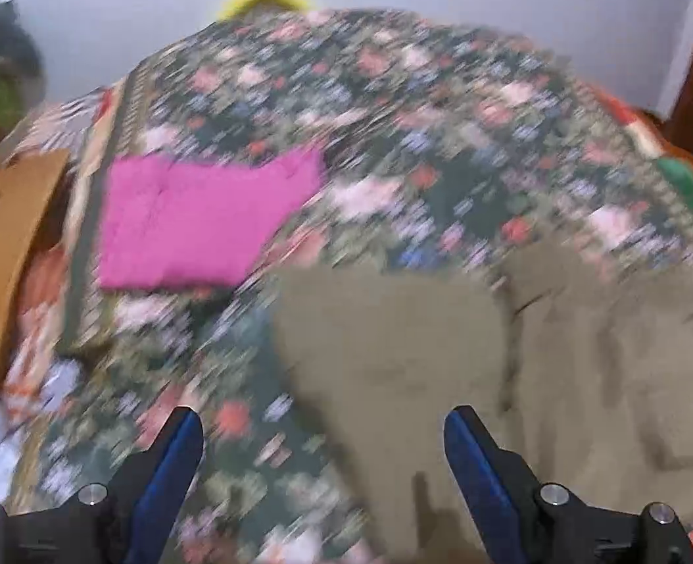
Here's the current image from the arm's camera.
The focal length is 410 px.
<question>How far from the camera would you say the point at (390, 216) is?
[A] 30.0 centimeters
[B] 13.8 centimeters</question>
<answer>[A] 30.0 centimeters</answer>
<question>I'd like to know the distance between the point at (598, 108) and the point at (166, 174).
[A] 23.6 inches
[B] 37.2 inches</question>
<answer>[A] 23.6 inches</answer>
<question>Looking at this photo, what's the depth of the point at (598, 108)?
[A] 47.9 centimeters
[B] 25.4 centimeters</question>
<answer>[A] 47.9 centimeters</answer>
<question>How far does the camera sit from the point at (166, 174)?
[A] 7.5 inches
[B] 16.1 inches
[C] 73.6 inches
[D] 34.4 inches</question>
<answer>[B] 16.1 inches</answer>
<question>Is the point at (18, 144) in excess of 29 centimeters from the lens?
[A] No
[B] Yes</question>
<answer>[B] Yes</answer>
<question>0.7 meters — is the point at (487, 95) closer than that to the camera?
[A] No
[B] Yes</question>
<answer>[B] Yes</answer>
